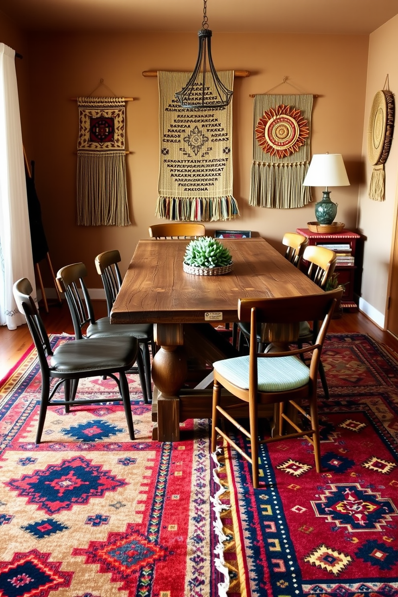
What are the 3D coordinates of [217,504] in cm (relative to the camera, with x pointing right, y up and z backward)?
(7, -82, -220)

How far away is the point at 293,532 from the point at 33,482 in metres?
1.11

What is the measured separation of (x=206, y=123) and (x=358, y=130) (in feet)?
4.84

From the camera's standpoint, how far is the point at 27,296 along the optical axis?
8.29ft

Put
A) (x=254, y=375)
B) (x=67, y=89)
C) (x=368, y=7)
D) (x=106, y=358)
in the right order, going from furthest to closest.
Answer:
1. (x=67, y=89)
2. (x=368, y=7)
3. (x=106, y=358)
4. (x=254, y=375)

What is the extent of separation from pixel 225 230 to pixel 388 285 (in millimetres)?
1689

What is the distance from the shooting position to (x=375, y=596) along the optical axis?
5.68 feet

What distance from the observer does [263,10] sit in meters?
4.39

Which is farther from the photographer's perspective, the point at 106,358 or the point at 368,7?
the point at 368,7

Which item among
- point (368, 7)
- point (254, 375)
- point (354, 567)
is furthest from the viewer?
point (368, 7)

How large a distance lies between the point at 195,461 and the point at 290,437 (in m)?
0.48

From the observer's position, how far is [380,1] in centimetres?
409

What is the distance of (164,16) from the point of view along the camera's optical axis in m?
4.60

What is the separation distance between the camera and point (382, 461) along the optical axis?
8.32 ft

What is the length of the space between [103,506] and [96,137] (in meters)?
3.96

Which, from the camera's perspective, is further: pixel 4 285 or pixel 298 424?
pixel 4 285

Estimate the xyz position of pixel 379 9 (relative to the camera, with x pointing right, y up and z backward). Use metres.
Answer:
(1.41, 2.26, -4.31)

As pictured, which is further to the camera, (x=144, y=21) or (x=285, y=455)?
(x=144, y=21)

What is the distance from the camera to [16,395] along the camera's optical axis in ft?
10.8

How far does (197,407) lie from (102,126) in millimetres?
3501

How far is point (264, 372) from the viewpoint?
7.86 ft

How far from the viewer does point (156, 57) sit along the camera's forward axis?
516 cm

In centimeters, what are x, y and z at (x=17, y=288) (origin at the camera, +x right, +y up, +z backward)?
(-87, 5, -263)
